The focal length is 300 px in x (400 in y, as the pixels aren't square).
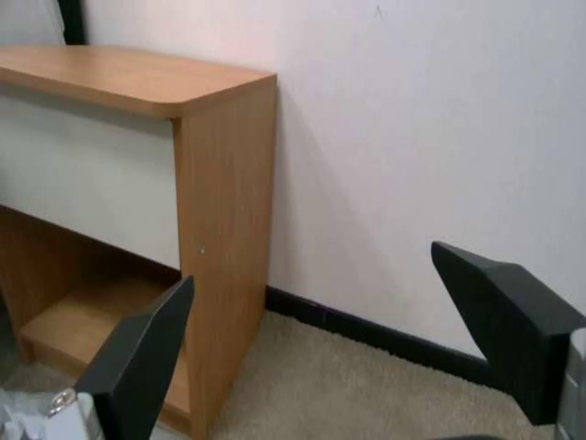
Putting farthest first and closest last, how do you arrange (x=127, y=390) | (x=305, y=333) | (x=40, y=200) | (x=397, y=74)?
(x=305, y=333) → (x=397, y=74) → (x=40, y=200) → (x=127, y=390)

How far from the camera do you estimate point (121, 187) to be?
1.196ft

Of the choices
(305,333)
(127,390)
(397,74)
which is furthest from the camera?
(305,333)

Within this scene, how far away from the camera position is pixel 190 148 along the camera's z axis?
342 millimetres

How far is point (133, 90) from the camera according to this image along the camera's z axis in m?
0.324

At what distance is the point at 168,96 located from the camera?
1.052 feet

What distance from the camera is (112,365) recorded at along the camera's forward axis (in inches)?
3.11

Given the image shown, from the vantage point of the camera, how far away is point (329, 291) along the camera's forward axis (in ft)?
2.330

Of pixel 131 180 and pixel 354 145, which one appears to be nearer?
pixel 131 180

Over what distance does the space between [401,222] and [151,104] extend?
48.8cm

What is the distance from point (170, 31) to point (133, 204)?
382 millimetres

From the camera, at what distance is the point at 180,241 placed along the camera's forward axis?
36.8 centimetres

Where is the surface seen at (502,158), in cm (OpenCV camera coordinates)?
(37.3, -8.9, 52.0)

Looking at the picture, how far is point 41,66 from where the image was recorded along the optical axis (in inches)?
14.83

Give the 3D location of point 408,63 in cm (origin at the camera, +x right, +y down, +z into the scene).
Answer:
(20.2, -21.3, 51.6)

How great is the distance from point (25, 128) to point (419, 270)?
0.687 metres

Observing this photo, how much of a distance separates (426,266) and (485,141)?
0.213 meters

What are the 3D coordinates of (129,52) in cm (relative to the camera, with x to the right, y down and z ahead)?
(-33.2, -26.1, 58.7)

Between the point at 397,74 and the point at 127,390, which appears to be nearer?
the point at 127,390

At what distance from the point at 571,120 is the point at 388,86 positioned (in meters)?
0.294

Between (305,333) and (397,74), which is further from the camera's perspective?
(305,333)

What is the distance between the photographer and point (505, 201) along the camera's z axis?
54.0 cm

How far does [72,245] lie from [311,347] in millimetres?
552
